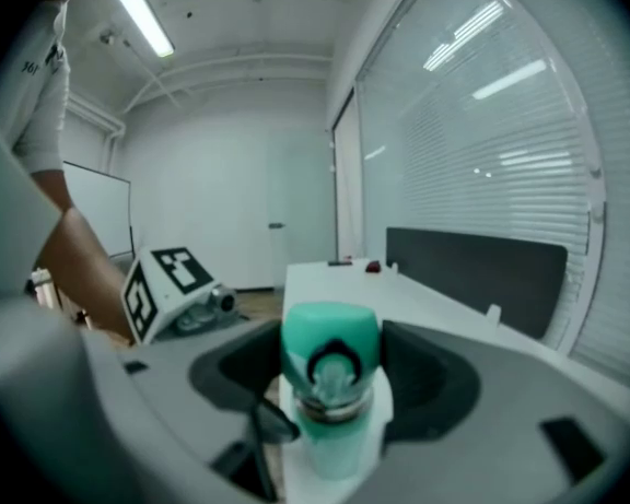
Input: In three-dimensional space, how far apart are the point at (228, 306) and the point at (271, 283) (m)?
Output: 2.56 m
Input: In this image, which is closer: the point at (271, 283) or the point at (228, 306)?
Output: the point at (228, 306)
Input: For this image, determine the depth of the point at (275, 177). (in m)
Output: 2.07 m
Input: What's the camera depth reading for the point at (303, 97) (m)?
Output: 2.07 m
Input: Distance of the point at (270, 265) from the lens (m)?
Output: 2.55 m
Input: what depth is the point at (241, 125) at
(in m)
Output: 2.05 m
